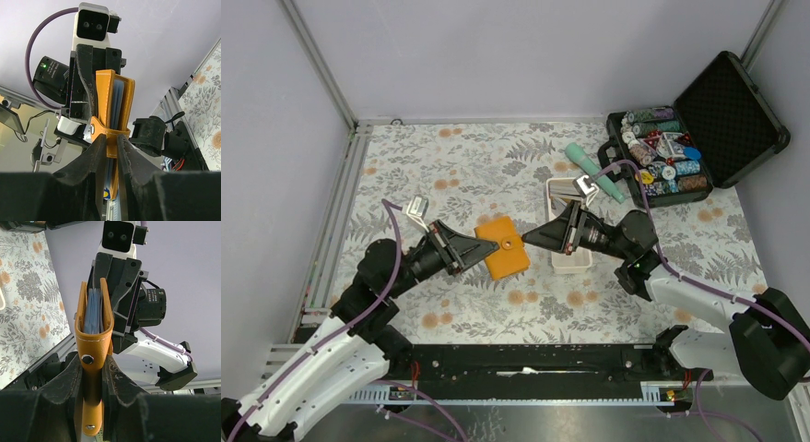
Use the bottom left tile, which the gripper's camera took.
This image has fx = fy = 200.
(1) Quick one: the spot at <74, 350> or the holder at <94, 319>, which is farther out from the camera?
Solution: The spot at <74, 350>, I'd say.
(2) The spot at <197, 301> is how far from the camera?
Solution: The spot at <197, 301> sits about 77.6cm away.
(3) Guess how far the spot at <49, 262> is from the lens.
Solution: It's 76.4cm away.
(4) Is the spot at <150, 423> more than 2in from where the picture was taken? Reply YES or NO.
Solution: NO.
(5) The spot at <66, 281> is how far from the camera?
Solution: Its depth is about 83.1cm.
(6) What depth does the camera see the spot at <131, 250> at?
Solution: Maybe 28.7cm.
